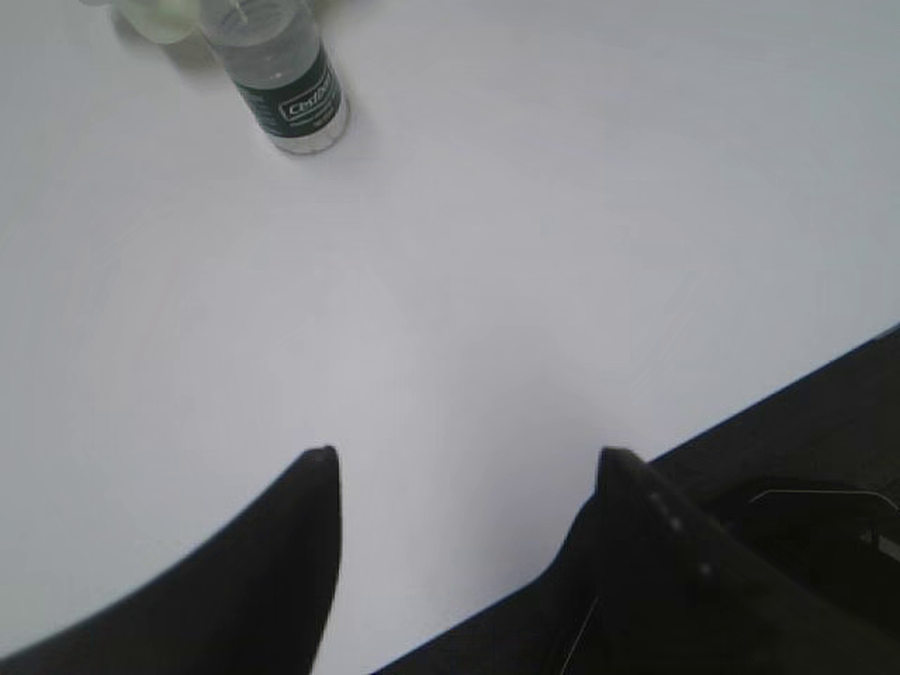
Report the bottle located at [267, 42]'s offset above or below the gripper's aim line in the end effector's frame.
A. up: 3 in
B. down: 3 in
A
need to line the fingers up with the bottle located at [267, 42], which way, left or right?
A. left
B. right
A
